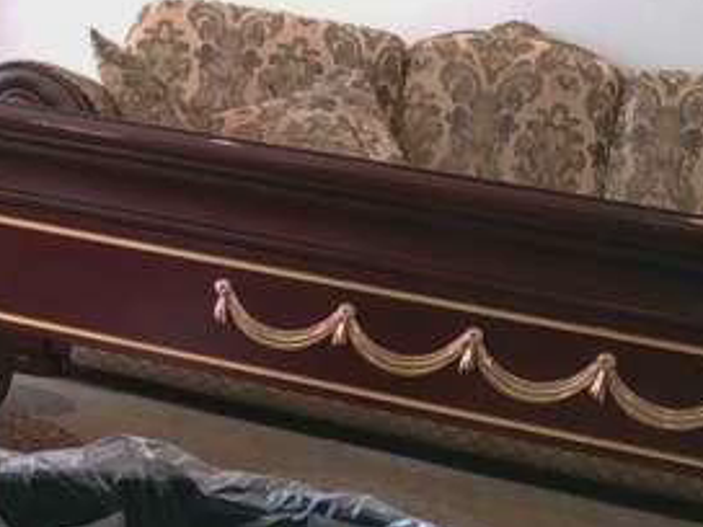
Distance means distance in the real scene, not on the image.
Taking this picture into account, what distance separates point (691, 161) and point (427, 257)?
1.850 metres

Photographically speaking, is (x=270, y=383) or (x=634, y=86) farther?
(x=634, y=86)

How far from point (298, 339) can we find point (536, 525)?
1.013m

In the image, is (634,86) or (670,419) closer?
(670,419)

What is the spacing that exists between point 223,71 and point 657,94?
1.067 meters

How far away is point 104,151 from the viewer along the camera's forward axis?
34.82 inches

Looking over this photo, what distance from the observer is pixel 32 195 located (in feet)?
2.991

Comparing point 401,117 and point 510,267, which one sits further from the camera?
point 401,117

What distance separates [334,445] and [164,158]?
1.268 m

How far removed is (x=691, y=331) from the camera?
0.878 m

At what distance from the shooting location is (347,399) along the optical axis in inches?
35.83

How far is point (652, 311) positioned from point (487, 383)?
144 mm

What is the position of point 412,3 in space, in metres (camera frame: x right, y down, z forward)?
(0.158, -0.726, 2.954)

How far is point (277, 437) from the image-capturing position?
2.003 metres

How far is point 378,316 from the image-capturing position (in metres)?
0.899

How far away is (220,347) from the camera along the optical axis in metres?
0.913

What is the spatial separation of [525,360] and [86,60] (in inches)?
95.02

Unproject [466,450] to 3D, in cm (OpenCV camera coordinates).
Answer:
(22.0, 37.2, 205.5)

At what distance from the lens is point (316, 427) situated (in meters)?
2.110

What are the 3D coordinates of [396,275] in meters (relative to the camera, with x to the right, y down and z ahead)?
(0.036, 0.011, 0.893)

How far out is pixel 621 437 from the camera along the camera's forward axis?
893 millimetres
